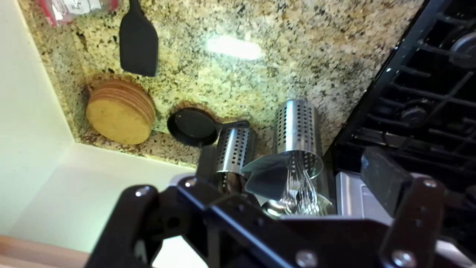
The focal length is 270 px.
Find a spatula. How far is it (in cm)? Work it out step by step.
Pixel: (138, 34)
Endpoints: (119, 38), (157, 38)
Apparent span = 157 − 119 = 38 px
Real span ≈ 9.4 cm
Depth = focal length × real span ÷ apparent span = 270 × 9.4 ÷ 38 = 66.8 cm
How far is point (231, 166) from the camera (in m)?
0.709
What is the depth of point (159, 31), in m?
0.641
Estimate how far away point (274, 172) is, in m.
0.594
